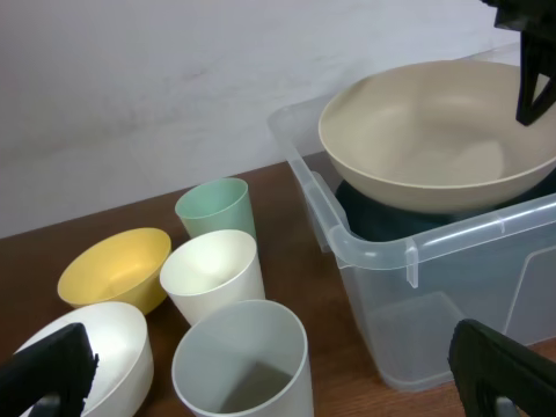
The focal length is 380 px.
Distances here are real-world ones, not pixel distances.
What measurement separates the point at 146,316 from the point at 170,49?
36.8 centimetres

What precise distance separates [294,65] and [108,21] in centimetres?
26.4

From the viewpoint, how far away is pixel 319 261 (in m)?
0.388

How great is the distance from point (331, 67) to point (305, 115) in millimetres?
214

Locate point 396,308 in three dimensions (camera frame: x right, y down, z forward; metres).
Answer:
(0.063, 0.053, 0.199)

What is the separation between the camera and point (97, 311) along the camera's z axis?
32.7 centimetres

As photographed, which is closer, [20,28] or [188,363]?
[188,363]

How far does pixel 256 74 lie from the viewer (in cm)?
55.7

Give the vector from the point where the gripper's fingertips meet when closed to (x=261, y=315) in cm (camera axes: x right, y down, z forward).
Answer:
(-0.9, 3.3, 14.0)

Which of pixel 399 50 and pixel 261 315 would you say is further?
pixel 399 50

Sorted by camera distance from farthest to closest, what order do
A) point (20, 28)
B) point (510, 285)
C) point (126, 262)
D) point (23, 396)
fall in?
point (20, 28), point (126, 262), point (510, 285), point (23, 396)

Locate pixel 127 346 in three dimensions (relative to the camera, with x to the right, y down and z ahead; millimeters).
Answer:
(-129, 119, 321)

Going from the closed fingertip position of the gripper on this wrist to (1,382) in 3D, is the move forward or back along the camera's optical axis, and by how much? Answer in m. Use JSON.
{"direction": "back", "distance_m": 0.030}

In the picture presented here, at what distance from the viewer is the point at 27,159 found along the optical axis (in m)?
0.577

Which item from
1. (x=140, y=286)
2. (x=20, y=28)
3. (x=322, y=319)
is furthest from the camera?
(x=20, y=28)

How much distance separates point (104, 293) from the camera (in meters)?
0.414

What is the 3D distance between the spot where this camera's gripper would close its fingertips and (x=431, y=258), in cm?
10.6

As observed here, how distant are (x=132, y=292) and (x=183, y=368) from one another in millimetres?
157

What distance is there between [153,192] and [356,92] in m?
0.394

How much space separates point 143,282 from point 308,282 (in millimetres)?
156

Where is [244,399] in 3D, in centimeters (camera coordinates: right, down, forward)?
(-2.2, 12.9, 25.4)

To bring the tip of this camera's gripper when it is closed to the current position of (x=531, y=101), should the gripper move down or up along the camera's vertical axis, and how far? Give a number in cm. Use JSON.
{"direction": "up", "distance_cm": 12.4}

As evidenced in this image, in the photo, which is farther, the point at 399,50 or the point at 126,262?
the point at 399,50

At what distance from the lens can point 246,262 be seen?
11.98 inches

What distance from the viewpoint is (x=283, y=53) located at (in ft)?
1.798

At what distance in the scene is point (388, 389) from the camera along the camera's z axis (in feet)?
0.837

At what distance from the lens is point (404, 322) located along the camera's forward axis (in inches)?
8.12
